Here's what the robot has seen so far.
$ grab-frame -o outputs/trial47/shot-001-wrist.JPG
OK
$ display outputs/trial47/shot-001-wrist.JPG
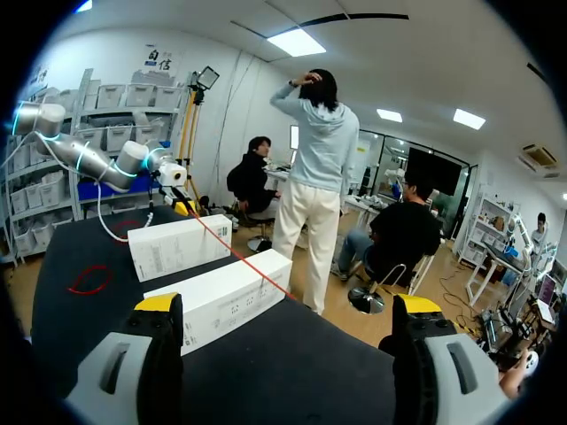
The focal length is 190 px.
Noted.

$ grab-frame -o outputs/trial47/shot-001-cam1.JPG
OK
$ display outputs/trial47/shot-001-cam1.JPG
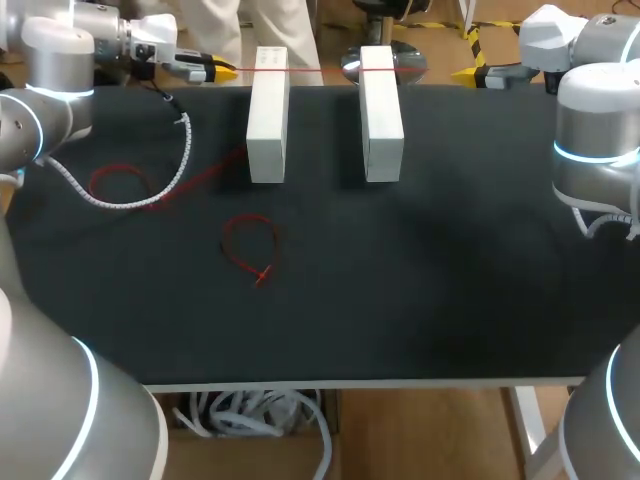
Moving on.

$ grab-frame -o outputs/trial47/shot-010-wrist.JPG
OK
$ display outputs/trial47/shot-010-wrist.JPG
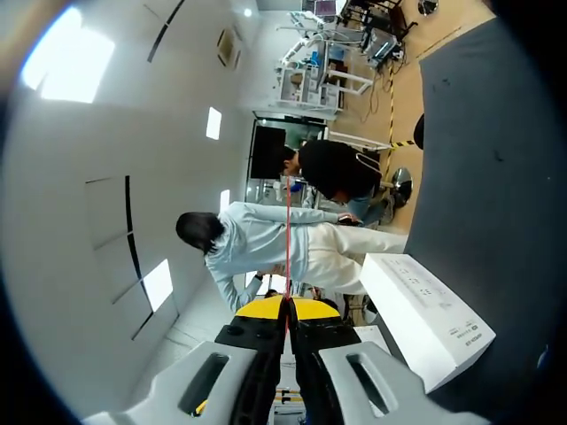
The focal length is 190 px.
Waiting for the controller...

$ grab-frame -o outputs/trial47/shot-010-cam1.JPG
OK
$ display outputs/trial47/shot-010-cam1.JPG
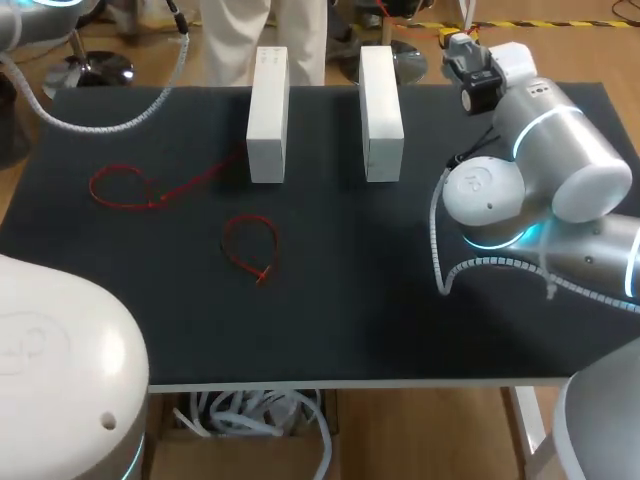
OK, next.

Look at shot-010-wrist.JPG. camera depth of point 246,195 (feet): 19.9
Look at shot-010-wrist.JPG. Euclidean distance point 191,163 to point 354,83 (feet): 10.7
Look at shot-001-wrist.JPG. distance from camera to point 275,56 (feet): 7.1
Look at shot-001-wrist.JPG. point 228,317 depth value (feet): 0.9
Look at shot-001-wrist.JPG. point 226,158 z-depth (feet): 8.7
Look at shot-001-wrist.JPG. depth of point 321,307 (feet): 4.1
